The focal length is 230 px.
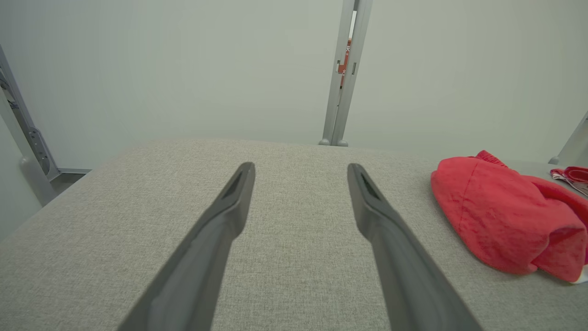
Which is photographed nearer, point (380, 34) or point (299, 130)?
point (380, 34)

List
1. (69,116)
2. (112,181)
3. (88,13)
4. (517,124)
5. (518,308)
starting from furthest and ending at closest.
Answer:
(517,124) → (69,116) → (88,13) → (112,181) → (518,308)

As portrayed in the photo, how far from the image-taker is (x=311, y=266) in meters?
0.217

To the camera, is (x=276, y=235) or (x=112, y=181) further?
(x=112, y=181)

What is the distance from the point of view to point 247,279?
0.202 metres

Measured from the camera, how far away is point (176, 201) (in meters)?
0.281

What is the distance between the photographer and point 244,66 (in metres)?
0.666

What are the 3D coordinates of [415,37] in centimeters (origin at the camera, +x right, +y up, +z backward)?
(35.2, 35.3, -64.2)

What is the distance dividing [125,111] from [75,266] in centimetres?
66.0

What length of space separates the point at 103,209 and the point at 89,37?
62.5cm

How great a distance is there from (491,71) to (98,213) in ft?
3.386

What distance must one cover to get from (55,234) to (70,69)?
67.0 cm

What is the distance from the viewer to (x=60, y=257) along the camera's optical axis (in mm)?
208

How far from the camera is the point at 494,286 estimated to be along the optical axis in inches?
8.33

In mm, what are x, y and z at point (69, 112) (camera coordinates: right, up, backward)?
(-730, 149, -694)

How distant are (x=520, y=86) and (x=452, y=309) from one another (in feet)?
3.388

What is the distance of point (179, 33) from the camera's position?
61.4 cm

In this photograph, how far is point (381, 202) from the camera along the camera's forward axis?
0.267 feet

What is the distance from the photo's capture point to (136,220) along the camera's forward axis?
25.1cm

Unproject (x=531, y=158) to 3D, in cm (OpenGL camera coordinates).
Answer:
(97.4, -0.3, -87.6)

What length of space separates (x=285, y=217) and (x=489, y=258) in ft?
0.722

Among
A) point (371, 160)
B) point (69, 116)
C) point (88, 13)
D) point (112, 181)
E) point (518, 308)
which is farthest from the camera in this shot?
point (69, 116)
